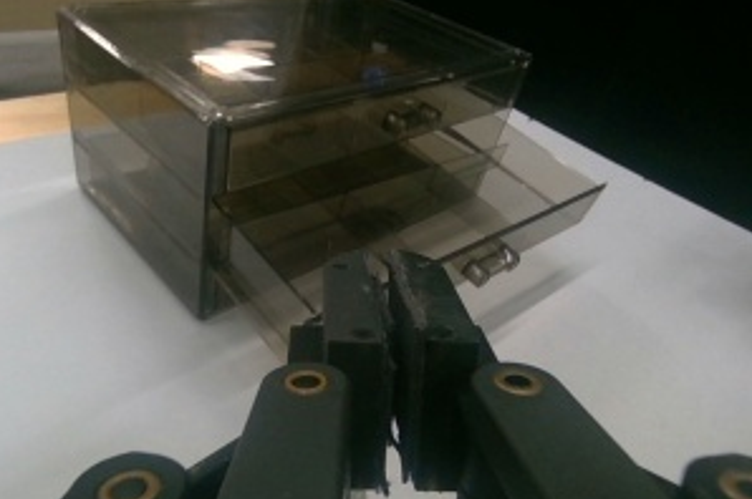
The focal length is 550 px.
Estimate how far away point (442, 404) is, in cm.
8.1
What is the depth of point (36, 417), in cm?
21.6
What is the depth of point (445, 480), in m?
0.09
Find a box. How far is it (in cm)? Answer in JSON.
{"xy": [293, 137], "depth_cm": 23.1}
